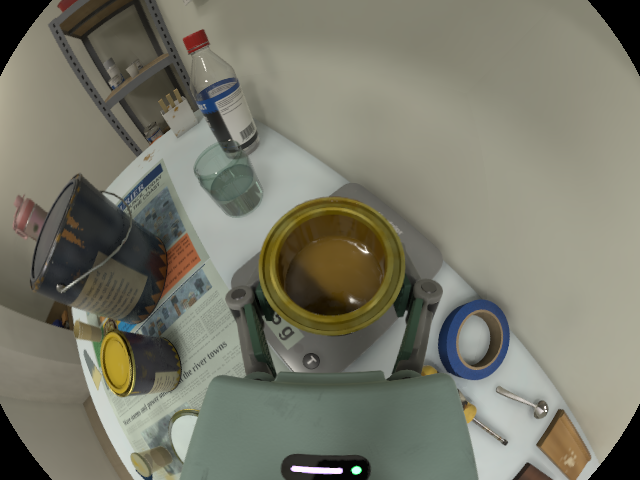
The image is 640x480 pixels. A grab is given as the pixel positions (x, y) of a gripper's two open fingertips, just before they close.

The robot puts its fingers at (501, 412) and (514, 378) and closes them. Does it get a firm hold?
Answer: No

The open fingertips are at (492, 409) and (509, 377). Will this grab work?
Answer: No

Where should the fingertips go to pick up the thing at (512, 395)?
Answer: [[515, 409], [524, 390]]

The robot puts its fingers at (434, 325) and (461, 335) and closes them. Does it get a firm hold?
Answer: Yes

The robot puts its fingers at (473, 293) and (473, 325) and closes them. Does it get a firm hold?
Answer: No

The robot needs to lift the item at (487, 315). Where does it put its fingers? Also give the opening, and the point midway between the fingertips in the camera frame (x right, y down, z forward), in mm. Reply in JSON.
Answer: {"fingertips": [[454, 394], [480, 345]], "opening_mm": 66, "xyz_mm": [174, 152, 180]}

